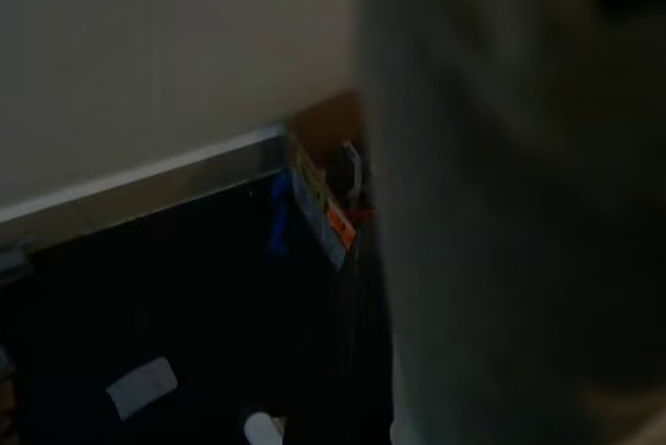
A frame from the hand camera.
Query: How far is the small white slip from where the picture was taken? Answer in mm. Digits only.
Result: 677
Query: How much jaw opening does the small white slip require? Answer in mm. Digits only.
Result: 45
